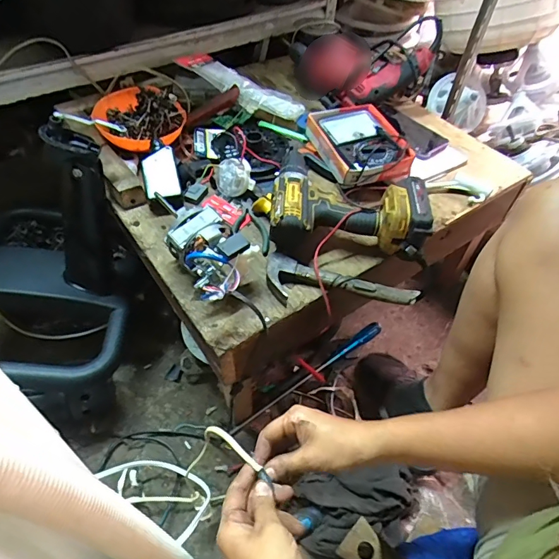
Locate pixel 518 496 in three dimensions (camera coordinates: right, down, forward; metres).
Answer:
(0.236, 0.215, 0.436)

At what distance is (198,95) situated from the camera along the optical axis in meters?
0.813

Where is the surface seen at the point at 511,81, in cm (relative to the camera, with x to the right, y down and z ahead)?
(56.2, -47.9, 107.2)

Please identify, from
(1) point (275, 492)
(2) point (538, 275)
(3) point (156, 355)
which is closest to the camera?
(1) point (275, 492)

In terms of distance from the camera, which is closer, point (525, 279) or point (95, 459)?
point (525, 279)

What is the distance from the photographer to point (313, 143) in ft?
2.524

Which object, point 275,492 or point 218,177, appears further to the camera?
point 218,177

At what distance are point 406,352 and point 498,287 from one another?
0.430m

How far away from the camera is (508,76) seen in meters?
1.072

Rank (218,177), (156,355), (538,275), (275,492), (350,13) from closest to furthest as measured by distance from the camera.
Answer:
(275,492) → (538,275) → (218,177) → (156,355) → (350,13)

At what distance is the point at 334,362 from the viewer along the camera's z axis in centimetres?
87.2

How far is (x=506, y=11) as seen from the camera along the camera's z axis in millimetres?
897

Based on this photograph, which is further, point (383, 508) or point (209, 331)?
point (383, 508)

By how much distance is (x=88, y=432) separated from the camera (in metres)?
0.771

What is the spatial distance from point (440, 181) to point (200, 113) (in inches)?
17.73

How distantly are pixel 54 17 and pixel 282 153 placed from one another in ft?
1.580

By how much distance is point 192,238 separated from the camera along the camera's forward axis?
555 millimetres

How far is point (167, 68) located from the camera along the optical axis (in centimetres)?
81.2

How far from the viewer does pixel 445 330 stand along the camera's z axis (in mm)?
960

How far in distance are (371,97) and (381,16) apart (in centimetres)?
37.2

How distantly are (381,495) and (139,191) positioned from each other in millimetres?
602

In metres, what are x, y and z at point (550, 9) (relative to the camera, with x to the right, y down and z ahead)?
(0.539, -0.539, 0.885)

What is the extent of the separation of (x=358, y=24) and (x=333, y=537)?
1133mm
